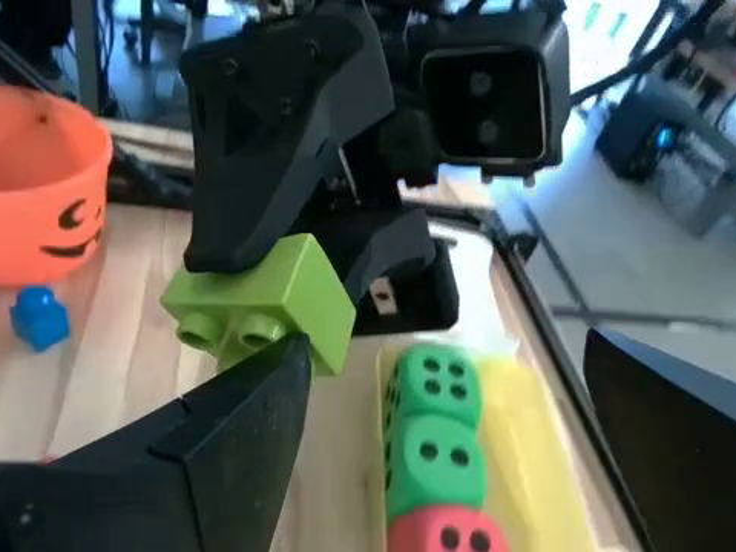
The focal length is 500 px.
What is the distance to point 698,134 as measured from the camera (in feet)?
9.734

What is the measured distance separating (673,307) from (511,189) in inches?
40.58

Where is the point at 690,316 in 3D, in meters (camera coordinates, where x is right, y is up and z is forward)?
(1.570, -0.198, 2.292)

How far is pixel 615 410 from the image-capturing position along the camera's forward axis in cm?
9.0

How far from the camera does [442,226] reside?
78.8 centimetres

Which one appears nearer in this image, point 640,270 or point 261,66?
point 261,66

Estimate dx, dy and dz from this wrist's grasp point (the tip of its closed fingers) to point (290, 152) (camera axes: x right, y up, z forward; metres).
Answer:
(-0.038, 0.048, 0.014)

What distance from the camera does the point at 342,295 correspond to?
11.7 cm

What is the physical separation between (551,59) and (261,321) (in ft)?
0.427

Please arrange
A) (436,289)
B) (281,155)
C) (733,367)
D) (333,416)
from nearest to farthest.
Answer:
(281,155) → (436,289) → (333,416) → (733,367)

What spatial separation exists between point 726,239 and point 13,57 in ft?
12.160

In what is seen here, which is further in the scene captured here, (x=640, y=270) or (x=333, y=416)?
(x=640, y=270)

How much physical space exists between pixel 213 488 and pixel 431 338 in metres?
0.467

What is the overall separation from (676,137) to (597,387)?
12.361 feet

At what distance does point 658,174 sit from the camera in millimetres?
3373

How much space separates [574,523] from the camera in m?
0.484

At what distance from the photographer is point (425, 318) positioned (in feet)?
0.714

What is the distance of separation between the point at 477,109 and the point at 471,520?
31.8 cm

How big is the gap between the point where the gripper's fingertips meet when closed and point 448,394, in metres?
0.364

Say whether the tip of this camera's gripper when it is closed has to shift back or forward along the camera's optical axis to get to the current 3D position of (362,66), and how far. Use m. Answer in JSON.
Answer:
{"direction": "forward", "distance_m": 0.025}

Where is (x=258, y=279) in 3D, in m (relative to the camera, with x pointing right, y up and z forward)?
(-0.022, -0.001, 0.104)

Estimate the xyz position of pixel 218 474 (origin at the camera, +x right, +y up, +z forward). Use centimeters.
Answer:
(-1.9, -2.6, 6.7)

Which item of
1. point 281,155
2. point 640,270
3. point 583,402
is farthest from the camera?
point 640,270

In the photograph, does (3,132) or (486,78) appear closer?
(486,78)

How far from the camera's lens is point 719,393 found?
0.232ft

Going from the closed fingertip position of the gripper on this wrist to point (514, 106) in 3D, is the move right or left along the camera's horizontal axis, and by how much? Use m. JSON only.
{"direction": "right", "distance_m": 0.032}

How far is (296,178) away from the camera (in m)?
0.120
